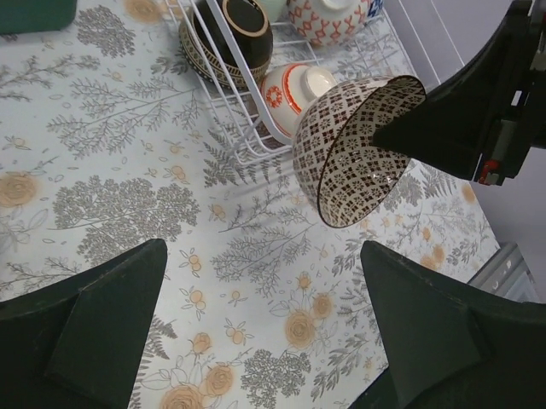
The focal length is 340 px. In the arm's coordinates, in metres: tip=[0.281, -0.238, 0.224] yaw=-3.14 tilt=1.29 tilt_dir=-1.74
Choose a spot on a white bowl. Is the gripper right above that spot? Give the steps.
White bowl: pixel (293, 85)
Spot straight below the gripper: (153, 292)
Offset right in the image ≈ 0.108 m
Offset up in the image ≈ 0.229 m
Image right, in the arm's axes = (cos(yaw), sin(yaw)) = (cos(-3.14), sin(-3.14)) = (-1.000, -0.002)
Image up, in the arm's axes = (-sin(yaw), cos(yaw)) = (0.002, -1.000)
Move = offset right × image right + offset up × image up = 0.108 × (-1.000, -0.002) + 0.229 × (0.002, -1.000) = (-0.108, -0.229) m
Goal = tip + move = (0.281, -0.238) + (-0.108, -0.229) = (0.173, -0.467) m
Length of the move = √((-0.108)² + (-0.229)²) = 0.253 m
Lined up (within 0.02 m)? 0.253 ≥ 0.02, so no
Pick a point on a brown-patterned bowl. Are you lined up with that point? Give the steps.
Brown-patterned bowl: pixel (345, 175)
Spot straight below the gripper: (153, 292)
Offset right in the image ≈ 0.116 m
Offset up in the image ≈ 0.092 m
Image right, in the arm's axes = (cos(yaw), sin(yaw)) = (cos(-3.14), sin(-3.14)) = (-1.000, -0.002)
Image up, in the arm's axes = (-sin(yaw), cos(yaw)) = (0.002, -1.000)
Move = offset right × image right + offset up × image up = 0.116 × (-1.000, -0.002) + 0.092 × (0.002, -1.000) = (-0.116, -0.092) m
Goal = tip + move = (0.281, -0.238) + (-0.116, -0.092) = (0.165, -0.330) m
Length of the move = √((-0.116)² + (-0.092)²) = 0.148 m
Lined up (within 0.02 m)? 0.148 ≥ 0.02, so no
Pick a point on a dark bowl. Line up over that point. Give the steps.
Dark bowl: pixel (245, 16)
Spot straight below the gripper: (153, 292)
Offset right in the image ≈ 0.036 m
Offset up in the image ≈ 0.276 m
Image right, in the arm's axes = (cos(yaw), sin(yaw)) = (cos(-3.14), sin(-3.14)) = (-1.000, -0.002)
Image up, in the arm's axes = (-sin(yaw), cos(yaw)) = (0.002, -1.000)
Move = offset right × image right + offset up × image up = 0.036 × (-1.000, -0.002) + 0.276 × (0.002, -1.000) = (-0.035, -0.276) m
Goal = tip + move = (0.281, -0.238) + (-0.035, -0.276) = (0.246, -0.514) m
Length of the move = √((-0.035)² + (-0.276)²) = 0.278 m
Lined up before moving (within 0.02 m)? 0.278 ≥ 0.02, so no
